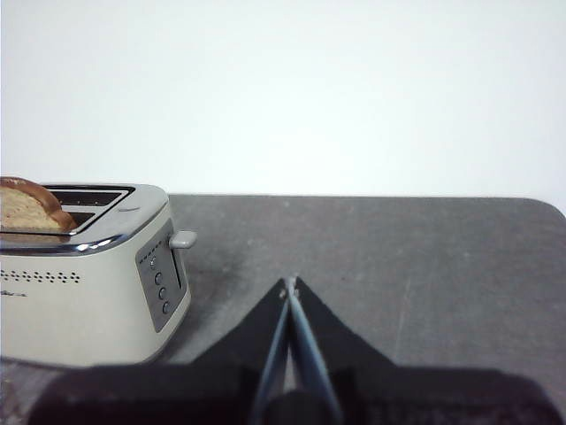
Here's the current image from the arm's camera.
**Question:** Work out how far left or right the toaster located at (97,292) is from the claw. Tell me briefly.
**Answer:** Just about 191 mm to the left.

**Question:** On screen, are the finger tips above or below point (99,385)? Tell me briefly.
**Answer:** In the photo, the finger tips are above point (99,385).

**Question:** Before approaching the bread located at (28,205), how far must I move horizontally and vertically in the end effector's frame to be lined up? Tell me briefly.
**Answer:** You'd move 257 mm to the left and 66 mm down.

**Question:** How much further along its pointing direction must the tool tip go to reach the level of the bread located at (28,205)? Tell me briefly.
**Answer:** Estimated 265 mm.

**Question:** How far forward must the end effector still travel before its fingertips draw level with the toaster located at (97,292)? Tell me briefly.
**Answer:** Looks like 237 mm.

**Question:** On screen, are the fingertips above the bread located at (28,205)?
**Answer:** No.

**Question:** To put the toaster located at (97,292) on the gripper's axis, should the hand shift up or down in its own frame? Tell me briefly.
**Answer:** Go down.

